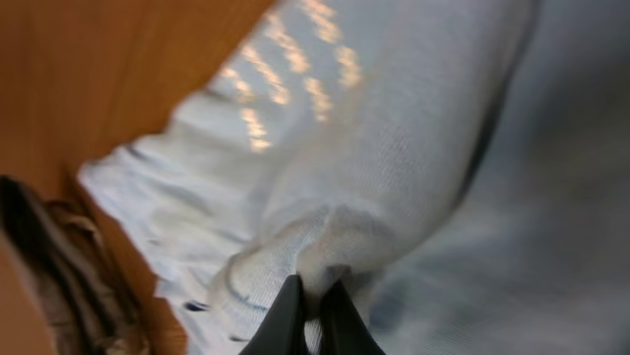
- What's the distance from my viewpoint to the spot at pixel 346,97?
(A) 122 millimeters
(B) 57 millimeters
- A
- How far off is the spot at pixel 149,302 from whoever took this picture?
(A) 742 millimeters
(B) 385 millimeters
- B
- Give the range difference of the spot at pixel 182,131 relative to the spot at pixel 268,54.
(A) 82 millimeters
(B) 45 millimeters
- B
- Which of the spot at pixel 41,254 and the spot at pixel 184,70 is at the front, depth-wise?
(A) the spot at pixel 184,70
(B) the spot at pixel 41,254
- A
